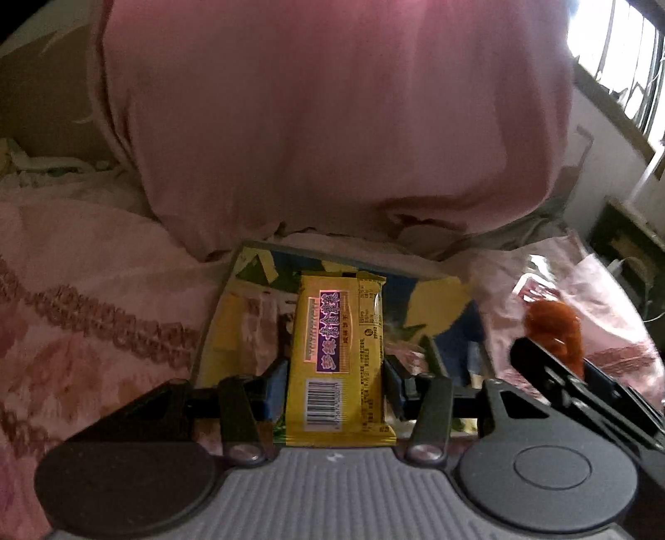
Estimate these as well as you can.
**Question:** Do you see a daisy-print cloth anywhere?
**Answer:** No

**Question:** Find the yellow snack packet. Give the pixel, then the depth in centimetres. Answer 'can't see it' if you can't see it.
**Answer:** (337, 357), 14 cm

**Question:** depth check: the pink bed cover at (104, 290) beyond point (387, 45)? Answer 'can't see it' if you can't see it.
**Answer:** No

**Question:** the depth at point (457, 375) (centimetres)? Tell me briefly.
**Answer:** 38 cm from the camera.

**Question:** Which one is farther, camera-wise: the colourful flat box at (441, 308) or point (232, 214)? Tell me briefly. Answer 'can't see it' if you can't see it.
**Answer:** I think point (232, 214).

